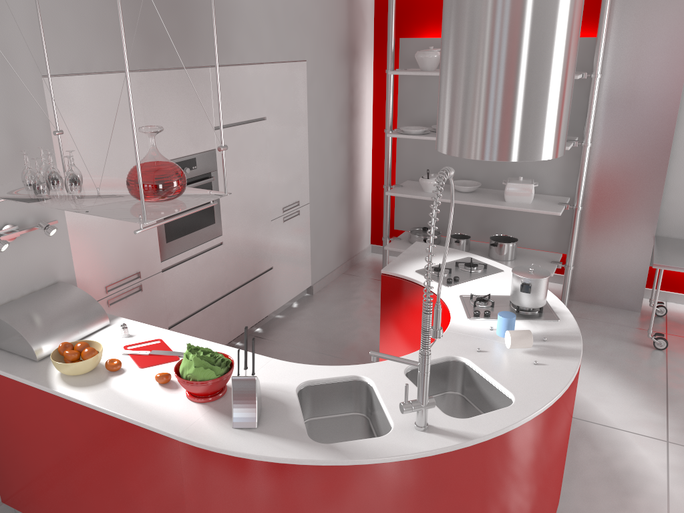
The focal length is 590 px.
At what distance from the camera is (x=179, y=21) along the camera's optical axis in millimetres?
3418

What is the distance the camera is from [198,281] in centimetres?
393

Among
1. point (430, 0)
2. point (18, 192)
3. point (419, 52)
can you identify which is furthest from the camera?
point (430, 0)

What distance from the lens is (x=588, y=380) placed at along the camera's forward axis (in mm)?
4041

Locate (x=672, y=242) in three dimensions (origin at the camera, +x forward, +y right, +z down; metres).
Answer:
(4.67, 2.60, -0.11)

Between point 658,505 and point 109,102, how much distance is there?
3.45 meters

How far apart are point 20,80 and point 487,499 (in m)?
2.62

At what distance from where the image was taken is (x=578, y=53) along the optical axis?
4715mm

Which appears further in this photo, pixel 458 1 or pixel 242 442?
pixel 458 1

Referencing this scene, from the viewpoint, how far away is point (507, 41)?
2.59 meters

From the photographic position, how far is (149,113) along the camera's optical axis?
332 centimetres

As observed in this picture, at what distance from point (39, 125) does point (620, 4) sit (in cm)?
407

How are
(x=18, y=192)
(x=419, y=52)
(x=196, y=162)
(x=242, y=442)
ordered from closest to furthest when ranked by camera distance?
(x=242, y=442), (x=18, y=192), (x=196, y=162), (x=419, y=52)

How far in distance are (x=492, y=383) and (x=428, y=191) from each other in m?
2.97

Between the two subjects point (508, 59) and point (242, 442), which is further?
point (508, 59)

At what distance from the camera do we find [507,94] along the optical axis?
105 inches

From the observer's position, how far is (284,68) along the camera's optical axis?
4456 mm

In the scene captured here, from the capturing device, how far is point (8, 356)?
8.56 ft

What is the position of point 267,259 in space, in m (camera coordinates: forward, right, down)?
(4.65, -0.59, 0.02)

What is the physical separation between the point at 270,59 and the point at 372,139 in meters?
1.99

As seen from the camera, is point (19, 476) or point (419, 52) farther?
point (419, 52)

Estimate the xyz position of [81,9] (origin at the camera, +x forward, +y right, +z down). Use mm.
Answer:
(2835, -1248, -1184)

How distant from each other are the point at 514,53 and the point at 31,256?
7.89ft
